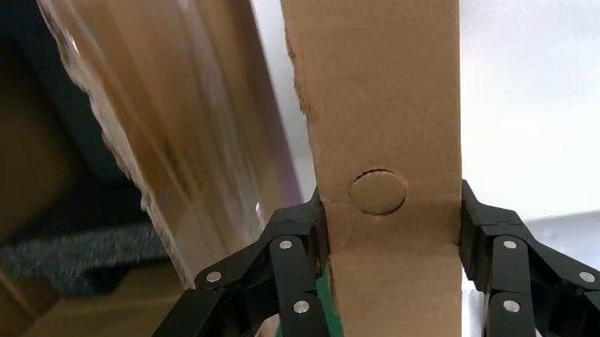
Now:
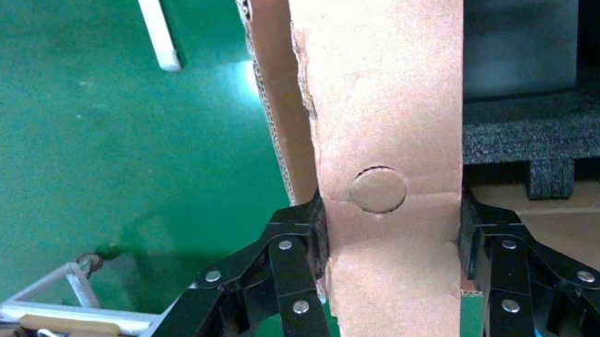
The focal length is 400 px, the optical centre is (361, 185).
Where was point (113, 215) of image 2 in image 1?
out of view
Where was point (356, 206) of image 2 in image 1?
moved
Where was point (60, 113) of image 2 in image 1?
out of view
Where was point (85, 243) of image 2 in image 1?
out of view
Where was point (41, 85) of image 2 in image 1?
out of view
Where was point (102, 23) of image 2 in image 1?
out of view
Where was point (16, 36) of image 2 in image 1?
out of view
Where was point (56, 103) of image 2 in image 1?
out of view
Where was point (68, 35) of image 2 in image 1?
out of view
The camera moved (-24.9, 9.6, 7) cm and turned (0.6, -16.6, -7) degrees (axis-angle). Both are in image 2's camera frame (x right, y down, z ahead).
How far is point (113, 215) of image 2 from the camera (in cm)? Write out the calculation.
Match in image 1: out of view, so can't triangulate
Depth by eye ≈ 159.8 cm
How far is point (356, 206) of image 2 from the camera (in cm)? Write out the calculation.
Match in image 1: it moved, so can't triangulate
Depth by eye ≈ 15.4 cm
